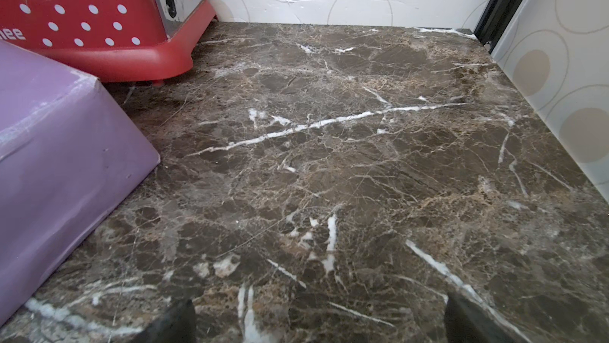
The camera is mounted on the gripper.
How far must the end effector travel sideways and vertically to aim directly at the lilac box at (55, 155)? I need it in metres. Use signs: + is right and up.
[-0.143, 0.031]
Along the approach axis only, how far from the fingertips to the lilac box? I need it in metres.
0.060
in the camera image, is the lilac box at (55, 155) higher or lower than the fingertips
higher
